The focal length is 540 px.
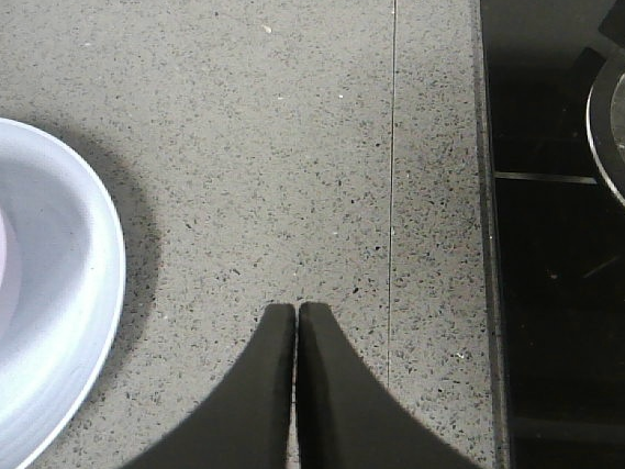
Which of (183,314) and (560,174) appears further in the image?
(560,174)

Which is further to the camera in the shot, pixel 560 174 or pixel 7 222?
pixel 560 174

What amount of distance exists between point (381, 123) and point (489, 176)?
0.245ft

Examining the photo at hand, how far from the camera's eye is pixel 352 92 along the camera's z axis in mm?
362

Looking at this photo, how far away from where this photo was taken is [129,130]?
35.3 cm

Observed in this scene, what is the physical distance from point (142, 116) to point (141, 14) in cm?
9.5

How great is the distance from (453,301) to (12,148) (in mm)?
273

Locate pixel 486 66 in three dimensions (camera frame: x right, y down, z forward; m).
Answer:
(0.118, -0.115, 0.368)

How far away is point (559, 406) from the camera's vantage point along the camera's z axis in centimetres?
28.0

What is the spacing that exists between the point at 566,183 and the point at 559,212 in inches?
0.81

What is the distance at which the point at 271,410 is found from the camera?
0.251 feet

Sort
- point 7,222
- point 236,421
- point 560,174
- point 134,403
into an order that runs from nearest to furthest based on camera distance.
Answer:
point 236,421 < point 7,222 < point 134,403 < point 560,174

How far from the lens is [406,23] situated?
0.386 m

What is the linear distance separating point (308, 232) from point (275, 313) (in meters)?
0.210

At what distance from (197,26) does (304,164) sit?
0.143 metres

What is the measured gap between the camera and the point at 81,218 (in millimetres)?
311

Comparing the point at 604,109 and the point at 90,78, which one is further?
the point at 90,78

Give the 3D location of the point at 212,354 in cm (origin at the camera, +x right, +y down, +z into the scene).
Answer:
(-5.3, 6.4, 29.3)

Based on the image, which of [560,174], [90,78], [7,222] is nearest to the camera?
[7,222]

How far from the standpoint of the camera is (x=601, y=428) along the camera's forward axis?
275mm

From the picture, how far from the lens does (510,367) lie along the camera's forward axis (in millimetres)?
288

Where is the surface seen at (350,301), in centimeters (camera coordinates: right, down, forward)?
(2.1, 3.7, 30.3)

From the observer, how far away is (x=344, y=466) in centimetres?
6.3
